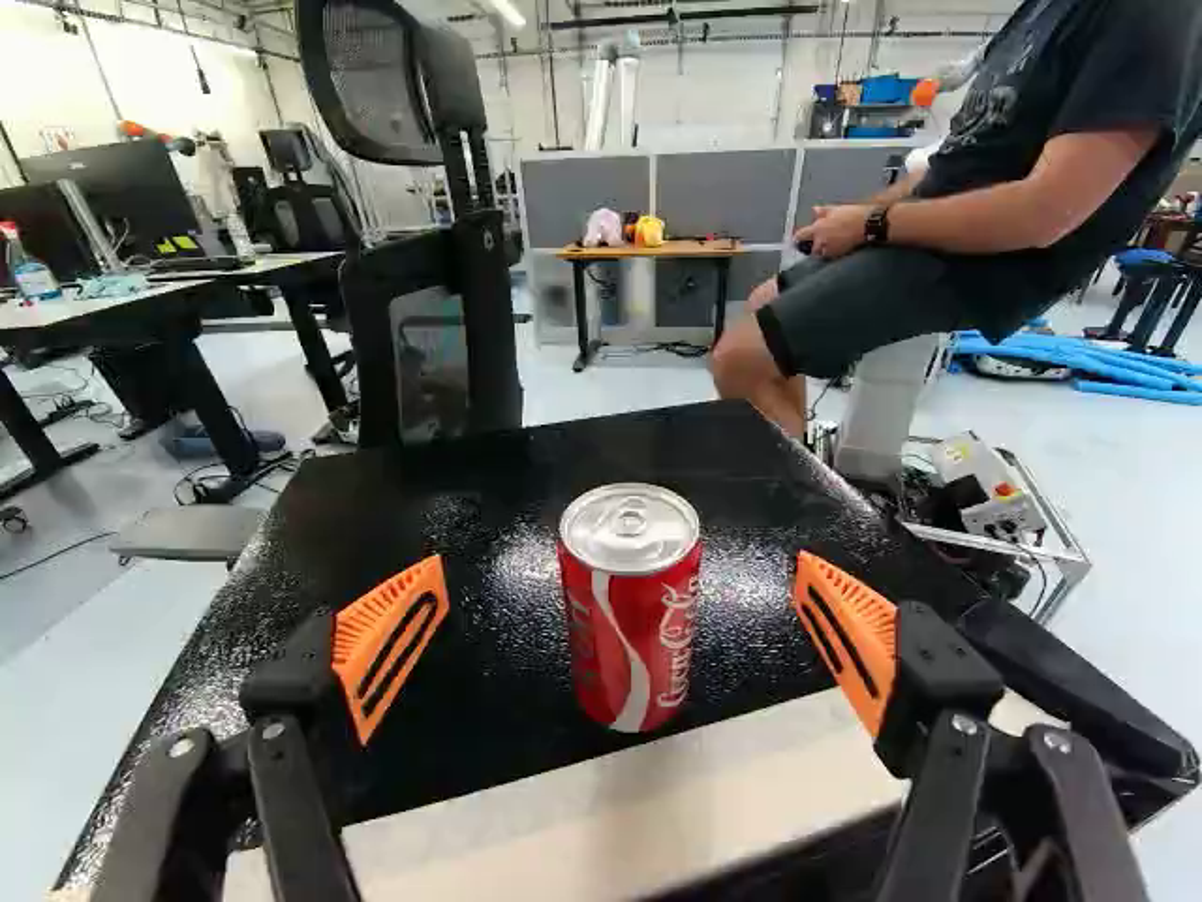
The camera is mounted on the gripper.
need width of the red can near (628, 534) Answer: 5cm.
